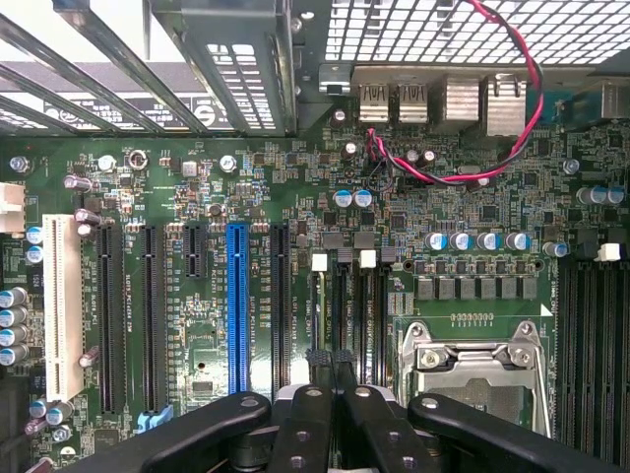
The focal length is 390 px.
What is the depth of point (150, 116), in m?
0.163
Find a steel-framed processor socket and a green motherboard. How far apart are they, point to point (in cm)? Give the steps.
Steel-framed processor socket: pixel (477, 371), depth ≈ 18.7 cm
Green motherboard: pixel (473, 196), depth ≈ 19.3 cm
Offset in the image plane ≈ 8.5 cm
Depth offset = 19.3 - 18.7 = 0.6 cm
Distance = sqrt(offset in the image plane^2 + depth offset^2) = sqrt(8.5^2 + 0.6^2) = 8.5 cm
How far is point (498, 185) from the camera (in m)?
0.193
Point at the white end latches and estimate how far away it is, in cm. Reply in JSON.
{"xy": [318, 261], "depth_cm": 17.4}
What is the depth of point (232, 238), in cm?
18.2
